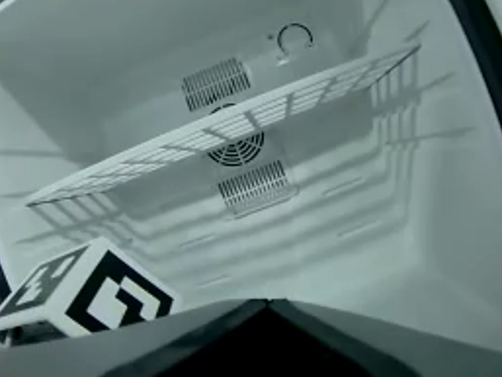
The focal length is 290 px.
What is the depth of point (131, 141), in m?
0.385
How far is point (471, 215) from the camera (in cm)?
21.7
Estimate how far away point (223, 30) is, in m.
0.365
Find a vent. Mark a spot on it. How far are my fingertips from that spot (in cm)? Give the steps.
Where the fingertips would meet: pixel (251, 293), depth: about 10.7 cm
Vent: pixel (219, 83), depth: about 38.5 cm
Forward = object depth - fingertip depth = 38.5 - 10.7 = 27.8 cm
Right of the fingertips: about -6.0 cm
Down from the fingertips: about -15.0 cm
Distance = sqrt(forward^2 + right^2 + down^2) = sqrt(27.8^2 + (-6.0)^2 + (-15.0)^2) = 32.2 cm
